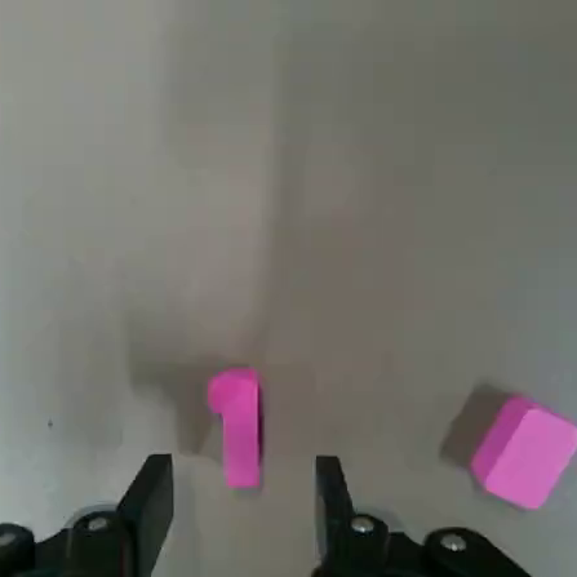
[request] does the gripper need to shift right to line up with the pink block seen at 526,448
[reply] yes
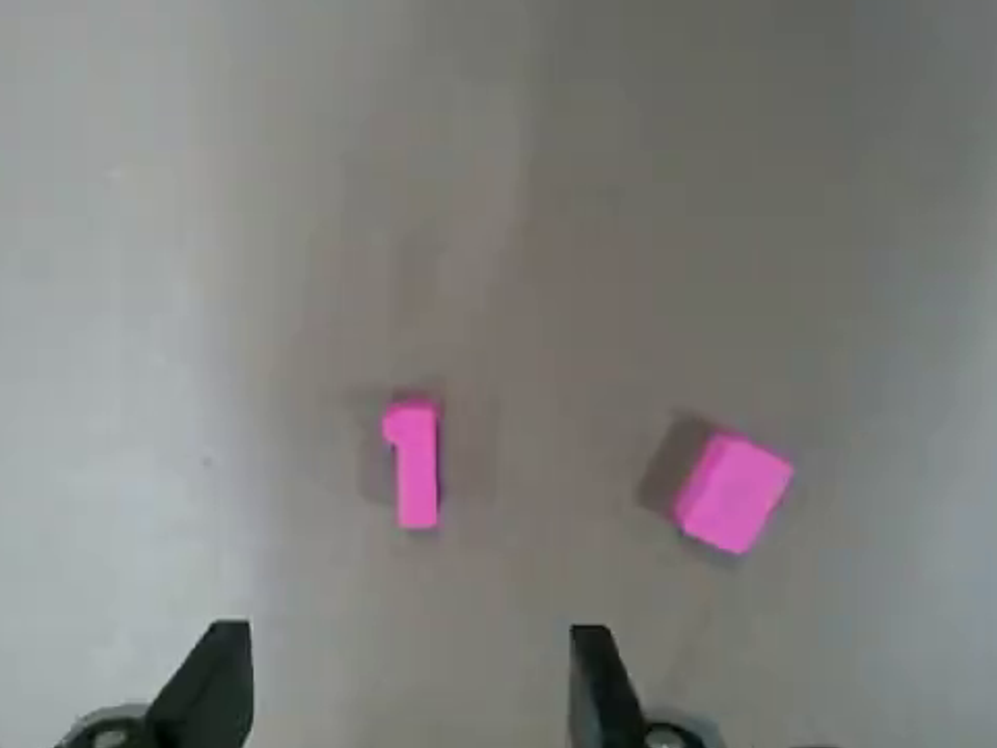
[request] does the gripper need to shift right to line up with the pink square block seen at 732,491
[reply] yes
